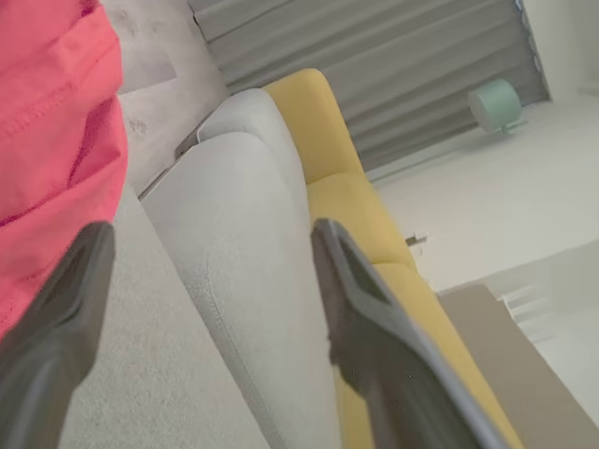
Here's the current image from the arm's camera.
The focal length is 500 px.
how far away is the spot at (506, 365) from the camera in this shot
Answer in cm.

163.7 centimeters

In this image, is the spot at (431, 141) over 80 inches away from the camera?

Yep

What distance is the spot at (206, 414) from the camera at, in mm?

383 millimeters

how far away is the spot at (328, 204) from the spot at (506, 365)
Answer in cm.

107.6 centimeters

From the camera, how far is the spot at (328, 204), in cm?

244.8 centimeters

